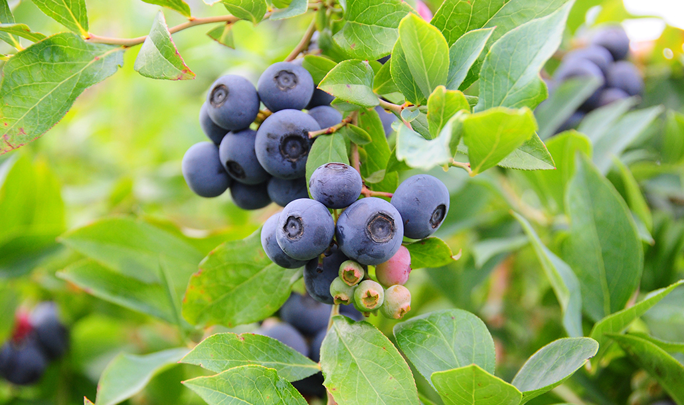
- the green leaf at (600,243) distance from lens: 22.4 centimetres
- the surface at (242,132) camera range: 17.9 centimetres
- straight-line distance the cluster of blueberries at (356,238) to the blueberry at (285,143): 3.4 centimetres
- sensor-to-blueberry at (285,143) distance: 16.8 centimetres
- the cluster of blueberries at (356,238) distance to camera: 15.0 centimetres
